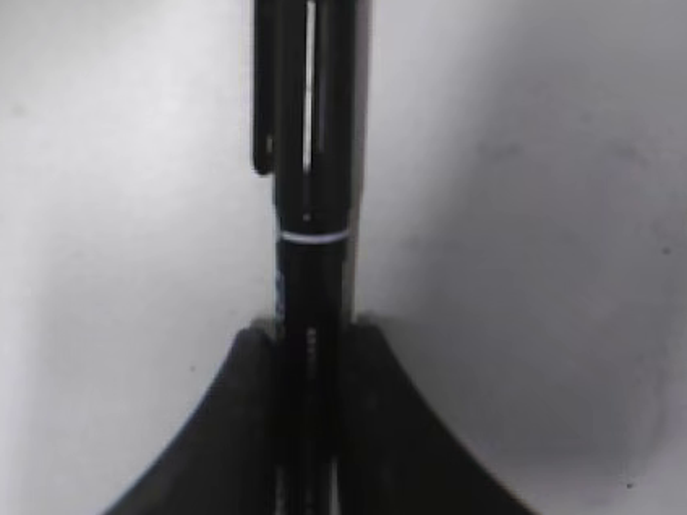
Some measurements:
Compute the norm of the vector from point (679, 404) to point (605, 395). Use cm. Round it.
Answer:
1 centimetre.
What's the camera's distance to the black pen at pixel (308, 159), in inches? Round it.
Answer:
4 inches.
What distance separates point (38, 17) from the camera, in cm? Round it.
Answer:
11 centimetres.
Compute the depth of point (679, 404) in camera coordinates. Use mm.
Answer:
120 millimetres.
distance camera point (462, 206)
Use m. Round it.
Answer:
0.11 metres.
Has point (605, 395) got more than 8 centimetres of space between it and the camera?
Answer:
Yes.
